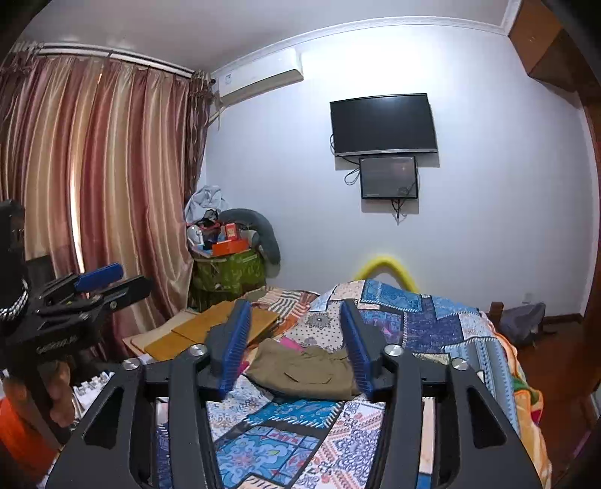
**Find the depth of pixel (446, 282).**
Looks like 138.1 cm.

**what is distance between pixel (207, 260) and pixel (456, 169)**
My estimate is 191.2 cm.

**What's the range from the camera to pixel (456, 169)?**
I'd say 120.0 cm.

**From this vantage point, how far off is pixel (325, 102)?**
Estimated at 150.8 cm.

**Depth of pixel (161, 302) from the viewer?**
Maybe 153.2 cm.

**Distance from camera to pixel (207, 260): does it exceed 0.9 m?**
yes

